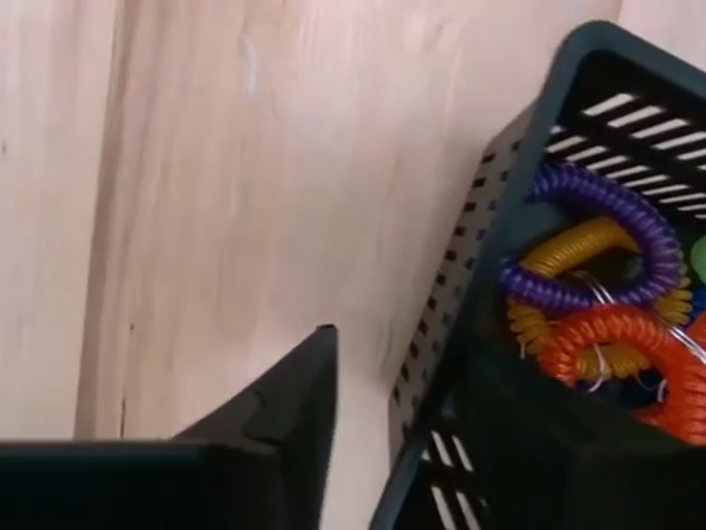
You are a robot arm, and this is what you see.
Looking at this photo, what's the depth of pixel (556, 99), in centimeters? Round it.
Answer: Estimated at 9 centimeters.
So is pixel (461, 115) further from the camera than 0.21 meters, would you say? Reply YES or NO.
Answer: NO.
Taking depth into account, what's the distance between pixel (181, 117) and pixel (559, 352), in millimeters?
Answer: That's roughly 125 millimeters.
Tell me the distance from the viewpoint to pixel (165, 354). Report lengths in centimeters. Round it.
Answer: Maybe 14 centimeters.
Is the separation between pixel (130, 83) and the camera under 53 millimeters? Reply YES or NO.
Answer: NO.
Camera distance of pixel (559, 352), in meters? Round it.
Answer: The depth is 0.14 meters.
